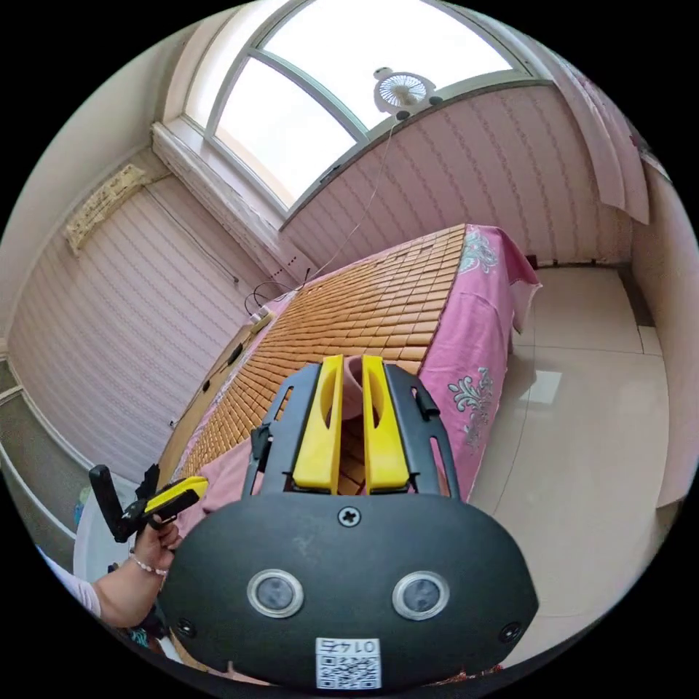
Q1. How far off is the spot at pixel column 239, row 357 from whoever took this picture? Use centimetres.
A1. It's 108.8 centimetres away.

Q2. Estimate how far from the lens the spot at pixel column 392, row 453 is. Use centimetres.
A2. The depth is 6.7 centimetres.

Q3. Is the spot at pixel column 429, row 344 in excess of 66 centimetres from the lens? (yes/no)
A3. no

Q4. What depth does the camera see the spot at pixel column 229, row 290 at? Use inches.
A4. Its depth is about 69.0 inches.

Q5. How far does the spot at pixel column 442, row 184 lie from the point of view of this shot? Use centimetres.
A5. Around 73.3 centimetres.

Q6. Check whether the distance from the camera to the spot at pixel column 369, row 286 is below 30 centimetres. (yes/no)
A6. no

